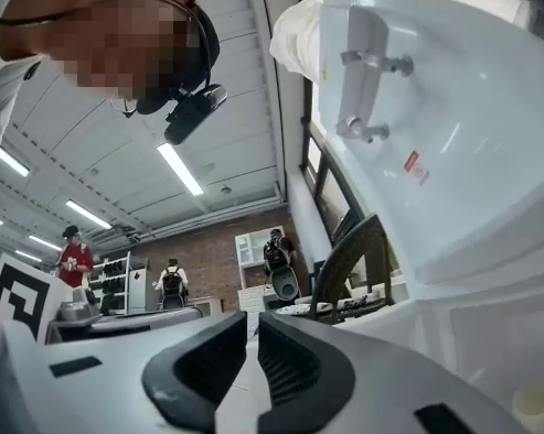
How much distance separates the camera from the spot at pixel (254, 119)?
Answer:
2.29 metres
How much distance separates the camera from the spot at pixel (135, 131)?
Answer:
1.66 metres
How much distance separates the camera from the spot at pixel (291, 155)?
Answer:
2.72 metres
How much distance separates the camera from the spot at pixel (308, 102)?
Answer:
1.91 metres
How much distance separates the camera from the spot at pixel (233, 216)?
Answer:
3.77 metres
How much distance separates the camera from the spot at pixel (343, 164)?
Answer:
1.64 metres
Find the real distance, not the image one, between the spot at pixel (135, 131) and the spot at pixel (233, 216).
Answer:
2.54 metres
